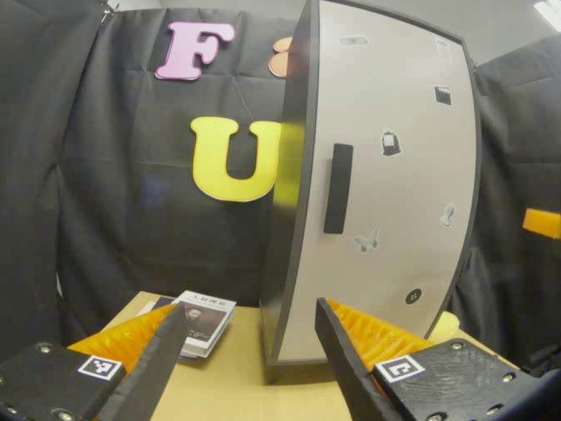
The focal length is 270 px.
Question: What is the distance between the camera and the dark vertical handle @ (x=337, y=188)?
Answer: The distance from the camera to the dark vertical handle @ (x=337, y=188) is 419 mm.

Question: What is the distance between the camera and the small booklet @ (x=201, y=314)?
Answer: The distance from the camera to the small booklet @ (x=201, y=314) is 730 mm.

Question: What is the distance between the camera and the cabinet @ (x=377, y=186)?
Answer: The distance from the camera to the cabinet @ (x=377, y=186) is 444 mm.

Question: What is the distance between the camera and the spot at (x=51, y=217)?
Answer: The distance from the camera to the spot at (x=51, y=217) is 739 mm.

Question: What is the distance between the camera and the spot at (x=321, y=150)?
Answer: The distance from the camera to the spot at (x=321, y=150) is 425 mm.

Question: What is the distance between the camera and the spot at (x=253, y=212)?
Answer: The distance from the camera to the spot at (x=253, y=212) is 973 mm.

